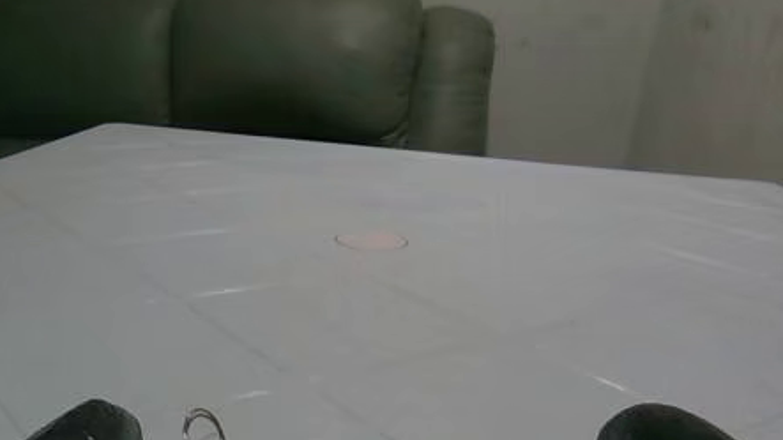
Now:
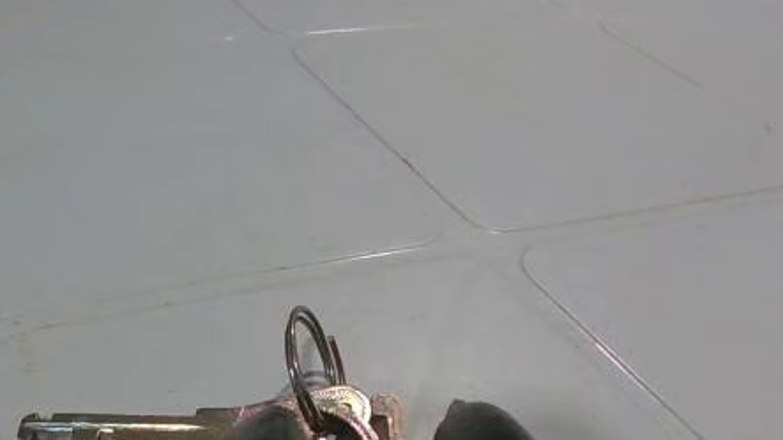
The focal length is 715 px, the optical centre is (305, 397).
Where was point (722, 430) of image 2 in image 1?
[407, 438]
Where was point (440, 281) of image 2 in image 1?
[269, 396]
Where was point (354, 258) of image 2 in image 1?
[223, 391]
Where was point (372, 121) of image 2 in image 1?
[229, 330]
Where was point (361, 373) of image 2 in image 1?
[228, 434]
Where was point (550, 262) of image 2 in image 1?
[327, 383]
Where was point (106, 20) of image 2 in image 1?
[66, 294]
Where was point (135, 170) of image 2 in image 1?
[98, 365]
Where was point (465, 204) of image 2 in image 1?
[282, 363]
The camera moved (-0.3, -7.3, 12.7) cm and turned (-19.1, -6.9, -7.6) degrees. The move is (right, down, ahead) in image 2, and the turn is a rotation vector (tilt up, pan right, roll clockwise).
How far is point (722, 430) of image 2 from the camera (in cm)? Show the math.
Same point in image 1: (407, 438)
Lens distortion: small
Corrected for the turn = (407, 438) rotated by (19.1, 6.9, 7.6) degrees = (512, 213)
Shift in y = 213 - 430 = -217 px
Pixels from centre = 213 - 397 = -184 px
Depth = (focal length * move down - pixels from centre * move ahead) / shift = (715 * (-7.3) - (-184) * 12.7) / (-217) = (-5219.5 - (-2336.8)) / (-217) = -2882.7 / (-217) = 13.3 cm
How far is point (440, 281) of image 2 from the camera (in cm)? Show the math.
Same point in image 1: (269, 396)
Lens distortion: small
Corrected for the turn = (269, 396) rotated by (19.1, 6.9, 7.6) degrees = (373, 149)
Shift in y = 149 - 281 = -132 px
Pixels from centre = 149 - 397 = -248 px
Depth = (focal length * move down - pixels from centre * move ahead) / shift = (715 * (-7.3) - (-248) * 12.7) / (-132) = (-5219.5 - (-3149.6)) / (-132) = -2069.9 / (-132) = 15.7 cm
